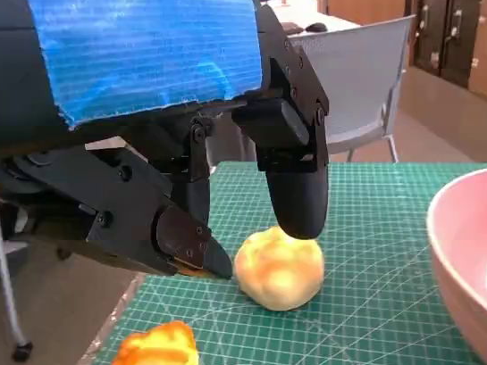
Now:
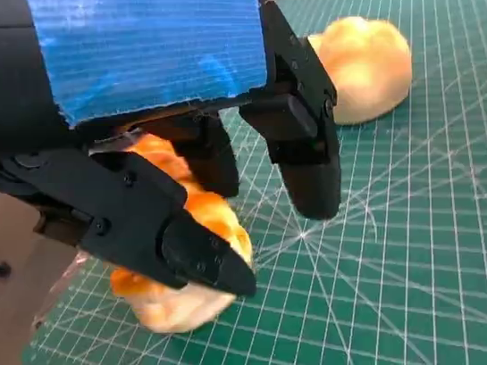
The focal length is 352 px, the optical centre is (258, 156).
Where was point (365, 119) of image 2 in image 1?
[288, 308]
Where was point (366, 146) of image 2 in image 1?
[288, 333]
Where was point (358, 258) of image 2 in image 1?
out of view
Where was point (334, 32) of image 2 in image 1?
[271, 239]
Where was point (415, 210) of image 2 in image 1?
out of view
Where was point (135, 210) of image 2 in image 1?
on the gripper
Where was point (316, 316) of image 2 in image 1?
out of view
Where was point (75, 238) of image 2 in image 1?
on the gripper
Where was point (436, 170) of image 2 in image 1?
[334, 362]
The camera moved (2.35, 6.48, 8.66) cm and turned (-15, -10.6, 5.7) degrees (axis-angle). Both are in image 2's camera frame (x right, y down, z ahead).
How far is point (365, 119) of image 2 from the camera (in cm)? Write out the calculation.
Same point in image 1: (288, 308)
Lens distortion: small
With the camera's turn undone = (288, 308) rotated by (15, 10.6, -5.7) degrees = (361, 204)
Parallax in y = 204 - 119 = 85 px
Pixels from centre = 204 - 156 = 48 px
Depth = (focal length * move down - pixels from centre * move ahead) / parallax = (352 * 6.48 - 48 * 8.66) / 85 = (2280.96 - 415.68) / 85 = 1865.28 / 85 = 21.9 cm
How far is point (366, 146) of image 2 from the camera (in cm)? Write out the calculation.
Same point in image 1: (288, 333)
Lens distortion: small
With the camera's turn undone = (288, 333) rotated by (15, 10.6, -5.7) degrees = (362, 226)
Parallax in y = 226 - 146 = 80 px
Pixels from centre = 226 - 156 = 70 px
Depth = (focal length * move down - pixels from centre * move ahead) / parallax = (352 * 6.48 - 70 * 8.66) / 80 = (2280.96 - 606.2) / 80 = 1674.76 / 80 = 20.9 cm
